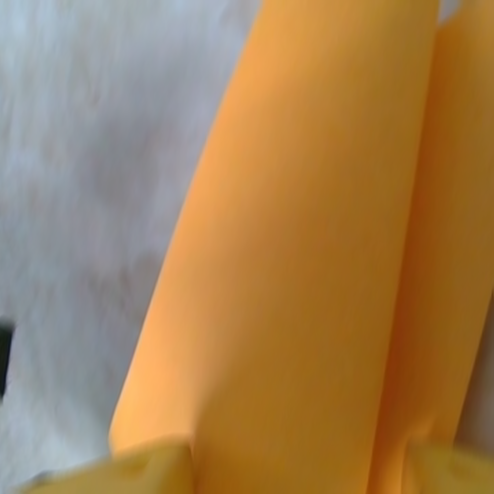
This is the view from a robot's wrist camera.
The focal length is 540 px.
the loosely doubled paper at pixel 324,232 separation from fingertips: 4.1 cm
